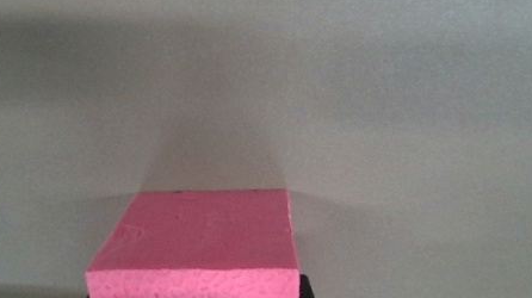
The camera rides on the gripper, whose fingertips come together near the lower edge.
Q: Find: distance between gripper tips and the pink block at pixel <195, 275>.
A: The gap is 45 millimeters.
